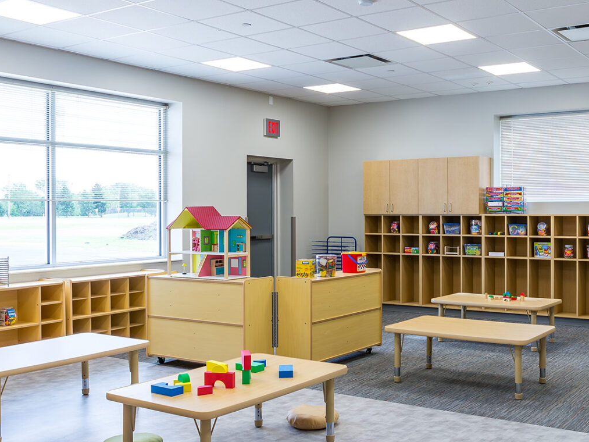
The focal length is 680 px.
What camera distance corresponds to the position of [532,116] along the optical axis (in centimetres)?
930

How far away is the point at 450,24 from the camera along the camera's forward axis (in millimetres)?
6148

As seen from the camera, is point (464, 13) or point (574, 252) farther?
point (574, 252)

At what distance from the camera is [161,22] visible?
6294mm

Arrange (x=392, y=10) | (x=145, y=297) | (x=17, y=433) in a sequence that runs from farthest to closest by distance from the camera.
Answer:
(x=145, y=297) → (x=392, y=10) → (x=17, y=433)

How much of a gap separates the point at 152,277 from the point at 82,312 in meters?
1.06

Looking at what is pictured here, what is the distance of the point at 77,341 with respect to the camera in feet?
17.2

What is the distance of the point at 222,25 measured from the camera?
20.8 feet

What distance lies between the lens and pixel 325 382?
13.6 feet

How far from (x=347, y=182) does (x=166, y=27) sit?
5084 millimetres

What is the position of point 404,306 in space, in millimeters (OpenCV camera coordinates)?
(1646, 1278, 10010)

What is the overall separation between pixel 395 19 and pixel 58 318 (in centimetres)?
430

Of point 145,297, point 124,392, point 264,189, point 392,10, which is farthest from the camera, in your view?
point 264,189

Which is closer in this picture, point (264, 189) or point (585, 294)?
point (585, 294)

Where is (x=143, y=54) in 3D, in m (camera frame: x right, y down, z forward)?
(-1.60, -1.77, 7.57)

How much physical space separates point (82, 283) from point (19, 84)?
211 cm

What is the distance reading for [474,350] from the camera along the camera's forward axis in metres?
6.94

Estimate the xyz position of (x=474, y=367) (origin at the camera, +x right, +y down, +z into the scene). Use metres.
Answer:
(1.67, 1.36, 6.16)

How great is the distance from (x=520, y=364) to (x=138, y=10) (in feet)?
13.9

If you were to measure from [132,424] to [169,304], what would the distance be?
2.82 metres

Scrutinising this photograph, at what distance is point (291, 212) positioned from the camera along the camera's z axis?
412 inches

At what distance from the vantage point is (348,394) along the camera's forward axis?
17.6 feet

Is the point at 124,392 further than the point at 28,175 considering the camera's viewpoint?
No
